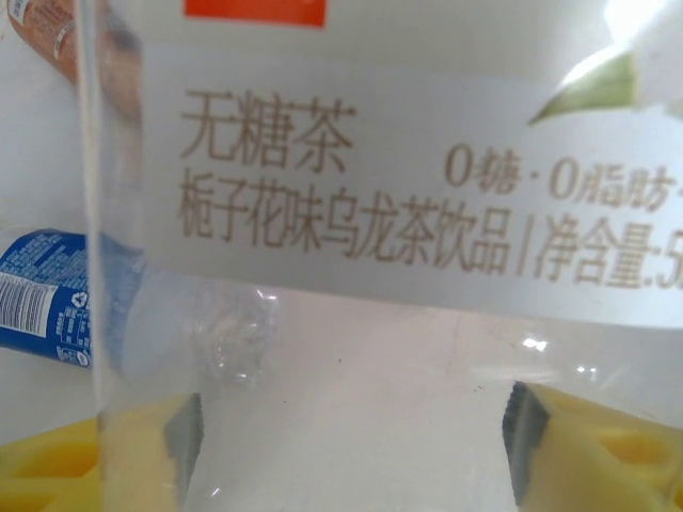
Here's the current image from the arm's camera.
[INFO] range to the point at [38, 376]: 228 mm
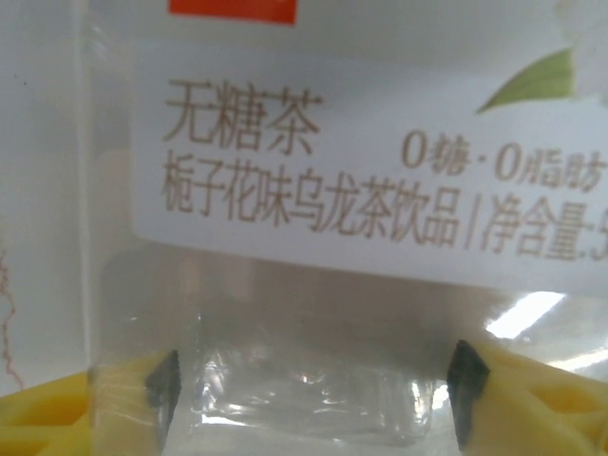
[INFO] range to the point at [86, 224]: 93 mm
